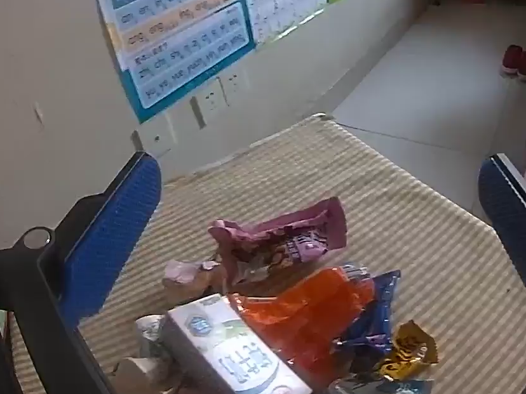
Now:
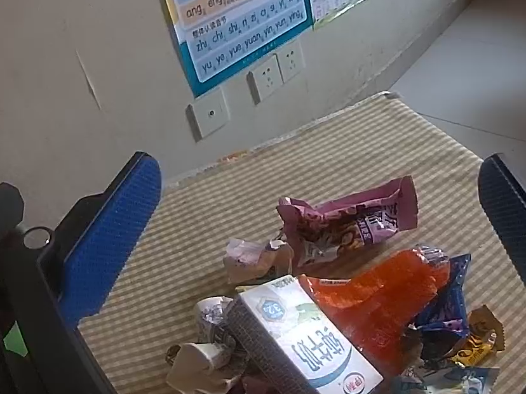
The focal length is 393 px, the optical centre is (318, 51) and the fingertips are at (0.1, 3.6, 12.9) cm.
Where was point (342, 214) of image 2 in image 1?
[270, 235]
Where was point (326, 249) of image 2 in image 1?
[258, 268]
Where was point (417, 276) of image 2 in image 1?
[340, 293]
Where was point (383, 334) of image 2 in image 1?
[313, 349]
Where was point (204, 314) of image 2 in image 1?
[142, 331]
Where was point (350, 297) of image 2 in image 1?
[277, 314]
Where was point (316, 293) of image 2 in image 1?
[244, 310]
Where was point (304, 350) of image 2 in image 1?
[231, 364]
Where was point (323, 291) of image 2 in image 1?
[250, 309]
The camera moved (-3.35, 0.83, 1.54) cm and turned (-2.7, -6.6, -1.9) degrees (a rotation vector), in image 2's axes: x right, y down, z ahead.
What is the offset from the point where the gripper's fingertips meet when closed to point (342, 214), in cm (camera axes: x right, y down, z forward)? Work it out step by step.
Same point in image 1: (270, 235)
Lens distortion: too large to triangulate
Depth by eye ≈ 35.2 cm
Right of the camera ≈ 2.2 cm
Down from the camera ≈ 15.6 cm
Offset = (right, down, depth) − fingertips = (2.2, 15.6, 35.2) − (0.1, 3.6, 12.9) = (2.1, 12.0, 22.3) cm
If I closed now, would that point be between the fingertips? no
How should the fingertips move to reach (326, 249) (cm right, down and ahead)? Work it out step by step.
Same point in image 1: (258, 268)
Lens distortion: too large to triangulate
Depth by eye ≈ 33.2 cm
Right of the camera ≈ 0.7 cm
Down from the camera ≈ 18.4 cm
Offset = (right, down, depth) − fingertips = (0.7, 18.4, 33.2) − (0.1, 3.6, 12.9) = (0.6, 14.8, 20.3) cm
If I closed now, would that point be between the fingertips? no
